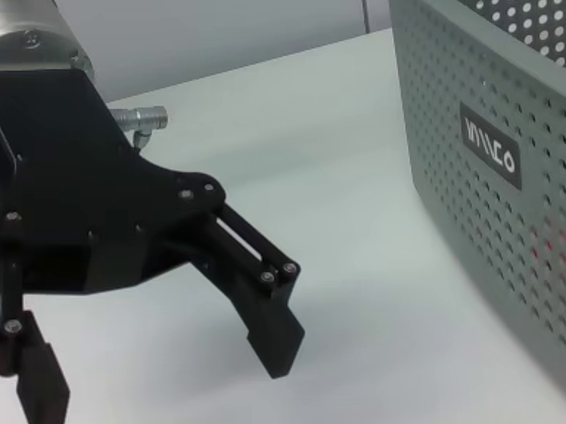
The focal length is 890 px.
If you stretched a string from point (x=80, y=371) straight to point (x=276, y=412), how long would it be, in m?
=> 0.110m
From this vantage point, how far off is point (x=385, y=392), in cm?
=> 40.7cm
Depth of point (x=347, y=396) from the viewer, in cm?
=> 40.9cm
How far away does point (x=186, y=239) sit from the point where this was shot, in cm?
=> 33.2cm
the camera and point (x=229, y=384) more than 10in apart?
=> yes
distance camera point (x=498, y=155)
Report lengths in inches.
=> 14.5in
